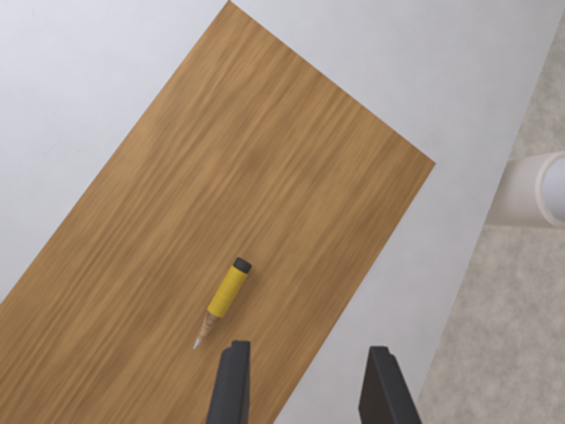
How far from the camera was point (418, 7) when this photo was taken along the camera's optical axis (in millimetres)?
359

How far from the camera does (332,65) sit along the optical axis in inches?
13.46

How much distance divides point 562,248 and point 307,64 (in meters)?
1.613

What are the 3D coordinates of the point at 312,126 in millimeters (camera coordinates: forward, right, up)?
(337, 30, 87)

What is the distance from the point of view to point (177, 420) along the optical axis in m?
0.314

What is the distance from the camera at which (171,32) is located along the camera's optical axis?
0.313m

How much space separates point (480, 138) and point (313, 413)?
351mm

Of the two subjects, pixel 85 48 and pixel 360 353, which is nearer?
pixel 85 48

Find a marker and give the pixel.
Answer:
(224, 296)

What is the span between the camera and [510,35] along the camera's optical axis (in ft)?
1.248

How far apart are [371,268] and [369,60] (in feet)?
0.722

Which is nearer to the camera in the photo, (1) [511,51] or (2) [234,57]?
(2) [234,57]

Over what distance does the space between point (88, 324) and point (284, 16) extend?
0.351 metres

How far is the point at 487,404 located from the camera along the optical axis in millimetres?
1340

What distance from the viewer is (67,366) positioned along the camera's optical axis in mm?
297

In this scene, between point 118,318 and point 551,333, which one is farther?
point 551,333

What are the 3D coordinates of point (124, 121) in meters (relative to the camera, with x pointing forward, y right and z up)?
(0.306, -0.147, 0.084)

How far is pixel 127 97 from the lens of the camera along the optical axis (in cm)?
30.6
